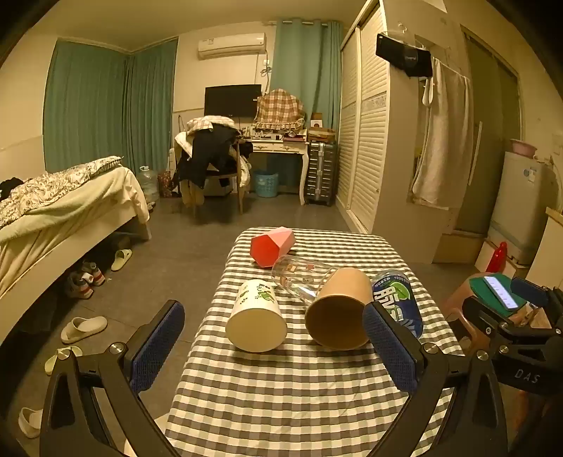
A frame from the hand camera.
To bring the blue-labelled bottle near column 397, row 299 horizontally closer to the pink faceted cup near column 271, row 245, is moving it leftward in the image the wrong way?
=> no
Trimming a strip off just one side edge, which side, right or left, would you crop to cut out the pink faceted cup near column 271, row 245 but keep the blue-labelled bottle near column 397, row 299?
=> left
